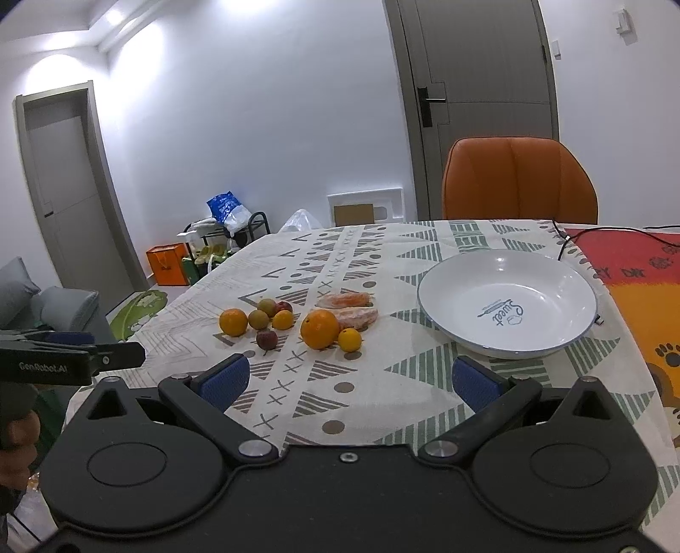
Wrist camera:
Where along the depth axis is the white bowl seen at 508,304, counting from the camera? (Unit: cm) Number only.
33.9
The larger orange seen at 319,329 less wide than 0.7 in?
No
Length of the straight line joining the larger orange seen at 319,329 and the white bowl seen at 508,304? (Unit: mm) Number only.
220
